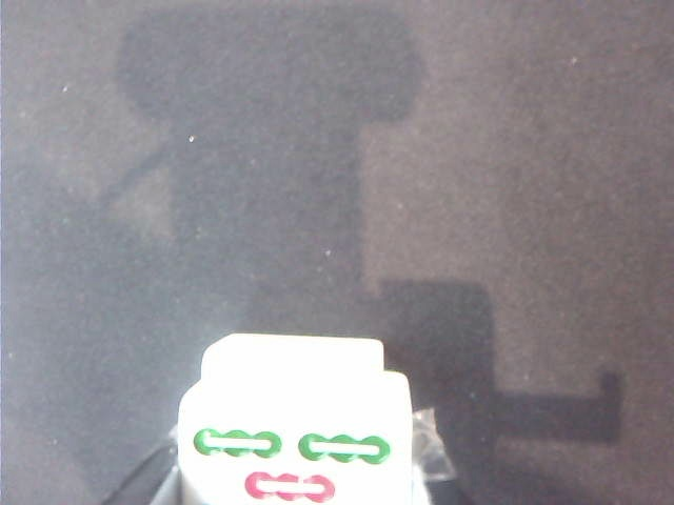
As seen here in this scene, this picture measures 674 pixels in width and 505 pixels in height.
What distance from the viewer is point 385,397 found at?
0.305 ft

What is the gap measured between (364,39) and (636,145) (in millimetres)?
79

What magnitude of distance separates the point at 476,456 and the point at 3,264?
152mm

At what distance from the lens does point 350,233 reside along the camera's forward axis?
0.447ft

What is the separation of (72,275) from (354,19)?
112 millimetres

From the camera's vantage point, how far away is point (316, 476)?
92 mm

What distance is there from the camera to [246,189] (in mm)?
139

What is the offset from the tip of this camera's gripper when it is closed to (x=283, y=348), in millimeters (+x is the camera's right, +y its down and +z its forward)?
(-6, -14, 24)

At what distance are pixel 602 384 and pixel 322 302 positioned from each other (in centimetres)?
8.0

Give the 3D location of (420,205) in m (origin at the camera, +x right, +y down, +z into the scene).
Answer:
(0.021, -0.014, 0.134)

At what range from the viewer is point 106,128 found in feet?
0.47

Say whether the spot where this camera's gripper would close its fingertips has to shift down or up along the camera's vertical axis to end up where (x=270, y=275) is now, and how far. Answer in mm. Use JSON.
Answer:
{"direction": "up", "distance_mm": 32}

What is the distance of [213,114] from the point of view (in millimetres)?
139

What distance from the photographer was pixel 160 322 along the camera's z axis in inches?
5.60

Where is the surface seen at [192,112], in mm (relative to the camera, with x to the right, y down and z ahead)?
(-45, -41, 140)

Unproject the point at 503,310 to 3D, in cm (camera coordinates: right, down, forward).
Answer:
(4.4, 1.6, 13.3)

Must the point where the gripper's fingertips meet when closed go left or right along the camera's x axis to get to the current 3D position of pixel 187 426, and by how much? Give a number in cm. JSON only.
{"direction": "left", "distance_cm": 2.1}

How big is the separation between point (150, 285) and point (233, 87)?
0.06 m

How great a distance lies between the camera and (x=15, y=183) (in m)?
0.15

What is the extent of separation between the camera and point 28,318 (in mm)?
146

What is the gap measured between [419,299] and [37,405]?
0.396ft

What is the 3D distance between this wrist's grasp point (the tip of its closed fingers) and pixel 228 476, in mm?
15
